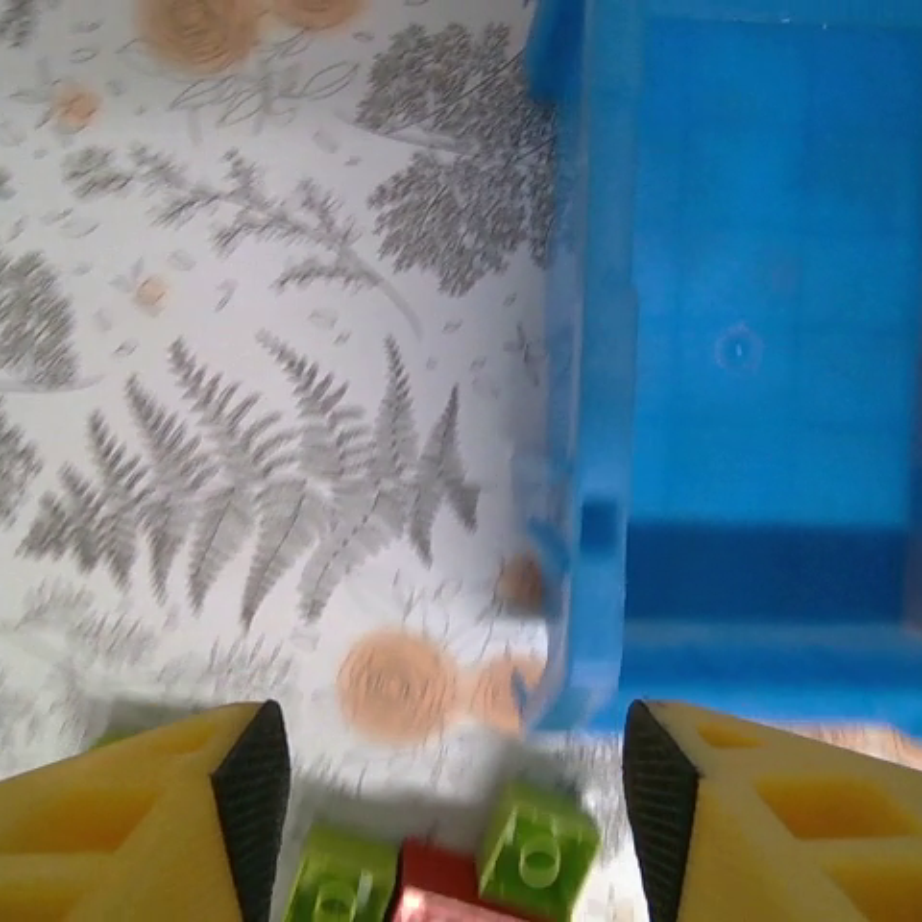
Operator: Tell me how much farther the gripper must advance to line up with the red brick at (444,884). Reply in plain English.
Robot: About 88 millimeters, forward only.
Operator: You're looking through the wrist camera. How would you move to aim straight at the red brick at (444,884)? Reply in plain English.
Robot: Shift it 1 millimeter left and 157 millimeters down.
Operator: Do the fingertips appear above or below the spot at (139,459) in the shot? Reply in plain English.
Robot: The fingertips appear below the spot at (139,459) in the shot.
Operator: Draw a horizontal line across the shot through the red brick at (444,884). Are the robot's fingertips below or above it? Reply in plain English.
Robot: The robot's fingertips appear above the red brick at (444,884) in the shot.
